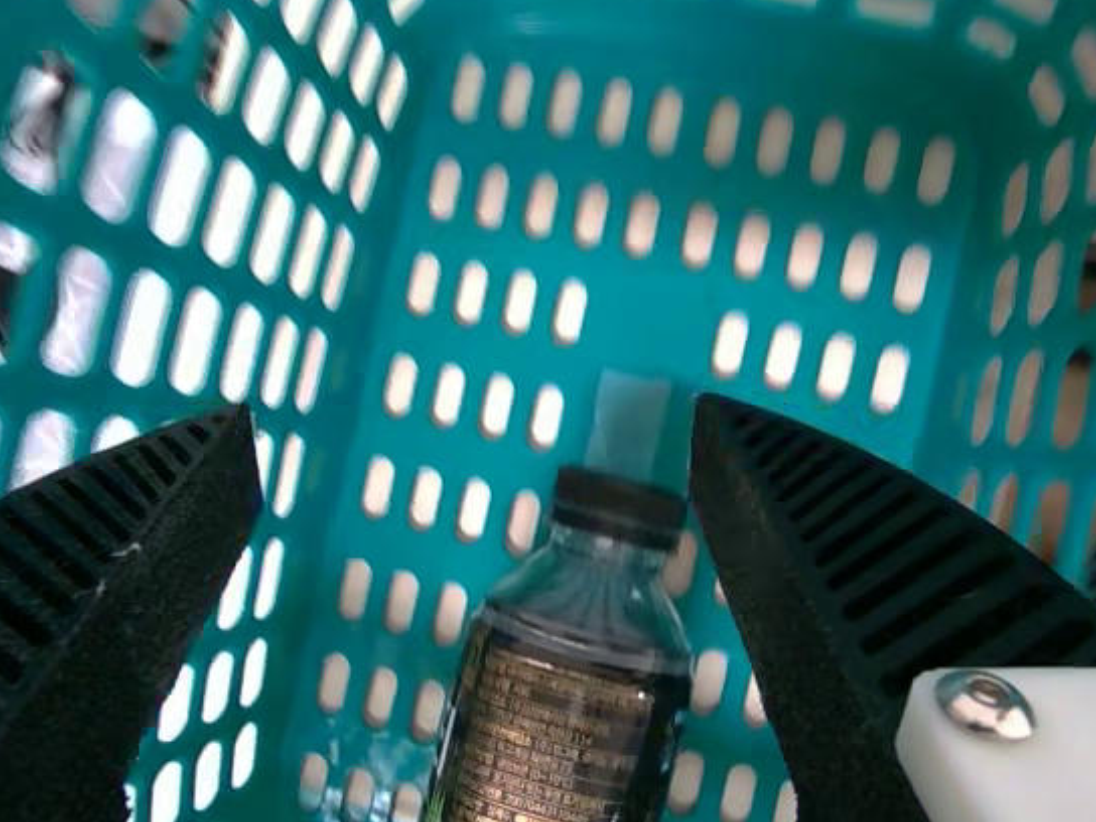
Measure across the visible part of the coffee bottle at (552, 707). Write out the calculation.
Physical span ≈ 6.2 cm
Opposite edges: (458, 685), (676, 736)
Span in the image = √((676 − 458)² + (736 − 685)²) = 224 px
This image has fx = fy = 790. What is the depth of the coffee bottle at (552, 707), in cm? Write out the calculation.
Distance from the camera = focal length × physical span / span in the image = 790 × 6.2 / 224 = 21.9 cm
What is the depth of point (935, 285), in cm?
26.0
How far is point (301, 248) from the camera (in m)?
0.250
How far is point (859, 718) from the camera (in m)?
0.076
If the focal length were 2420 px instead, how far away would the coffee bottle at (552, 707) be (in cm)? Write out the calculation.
Distance from the camera = focal length × physical span / span in the image = 2420 × 6.2 / 224 = 67.0 cm
